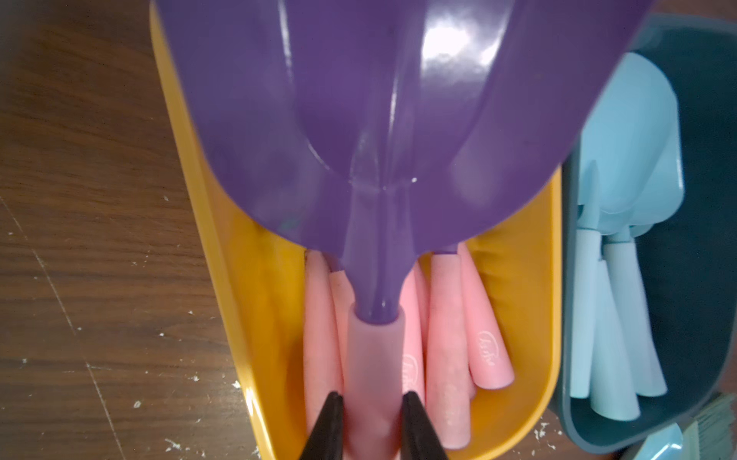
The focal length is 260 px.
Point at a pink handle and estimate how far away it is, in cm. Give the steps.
Position in the image: (323, 376)
Endpoints: (303, 341), (337, 340)
Span in pixels = sqrt((337 - 303)^2 + (341 - 340)^2) = 34 px
Real span ≈ 1.8 cm
Depth = focal length * real span / span in pixels = 260 * 1.8 / 34 = 13.8 cm
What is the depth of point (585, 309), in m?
0.171
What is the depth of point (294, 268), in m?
0.163
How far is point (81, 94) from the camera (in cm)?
13.2
